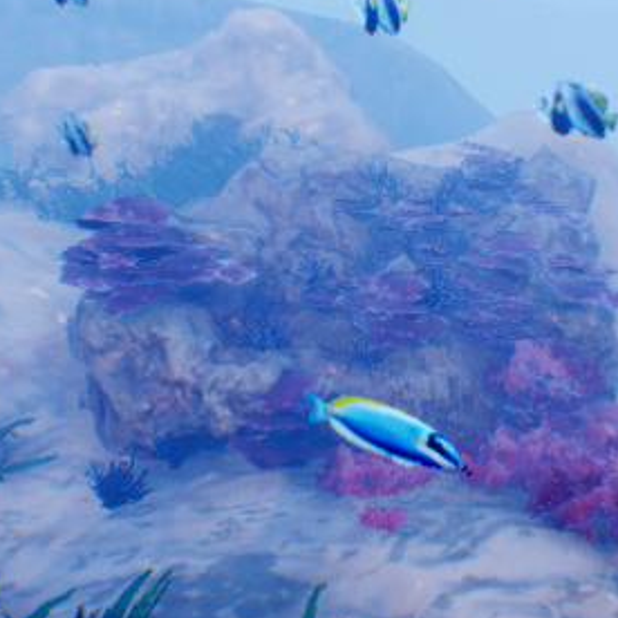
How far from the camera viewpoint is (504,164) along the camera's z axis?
38.2 ft

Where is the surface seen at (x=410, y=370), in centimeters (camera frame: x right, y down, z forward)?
(131, 73, 890)

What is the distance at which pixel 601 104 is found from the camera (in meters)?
5.62

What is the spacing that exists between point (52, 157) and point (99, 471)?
9.23m

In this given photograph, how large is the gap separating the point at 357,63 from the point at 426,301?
16.8m

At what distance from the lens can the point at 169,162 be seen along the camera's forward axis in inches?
575

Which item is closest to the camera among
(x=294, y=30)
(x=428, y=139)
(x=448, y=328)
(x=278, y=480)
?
(x=278, y=480)

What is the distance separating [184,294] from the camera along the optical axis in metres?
9.48

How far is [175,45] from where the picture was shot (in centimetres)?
2254

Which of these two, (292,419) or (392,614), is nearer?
(392,614)

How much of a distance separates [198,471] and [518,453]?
3.52 meters

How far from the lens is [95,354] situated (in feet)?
29.4

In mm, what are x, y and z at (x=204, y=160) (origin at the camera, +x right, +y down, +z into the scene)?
(-2026, -3089, 14800)

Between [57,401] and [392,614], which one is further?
[57,401]

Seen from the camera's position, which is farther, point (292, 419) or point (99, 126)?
point (99, 126)

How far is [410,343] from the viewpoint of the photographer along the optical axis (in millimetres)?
9086

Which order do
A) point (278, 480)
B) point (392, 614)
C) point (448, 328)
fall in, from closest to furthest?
point (392, 614)
point (278, 480)
point (448, 328)

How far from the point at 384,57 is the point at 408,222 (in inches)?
643

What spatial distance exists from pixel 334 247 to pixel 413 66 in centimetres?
1624

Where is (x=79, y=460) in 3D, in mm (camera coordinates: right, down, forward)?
(-2529, 1667, 8783)

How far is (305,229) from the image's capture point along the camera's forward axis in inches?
426

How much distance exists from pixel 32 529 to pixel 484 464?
14.3 feet

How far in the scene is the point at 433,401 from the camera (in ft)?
28.8
